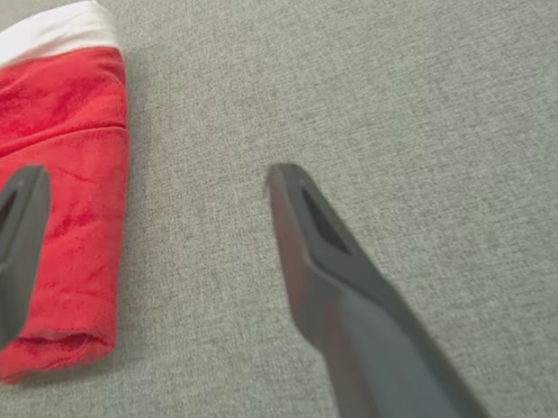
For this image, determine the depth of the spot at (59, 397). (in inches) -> 7.3 in.
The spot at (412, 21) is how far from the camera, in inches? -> 8.8 in.
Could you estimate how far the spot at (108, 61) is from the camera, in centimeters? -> 22.1 cm.
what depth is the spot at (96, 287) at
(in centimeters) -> 17.7 cm.
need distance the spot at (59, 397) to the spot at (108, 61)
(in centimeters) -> 13.1 cm.
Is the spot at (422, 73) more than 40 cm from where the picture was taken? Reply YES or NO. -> NO.
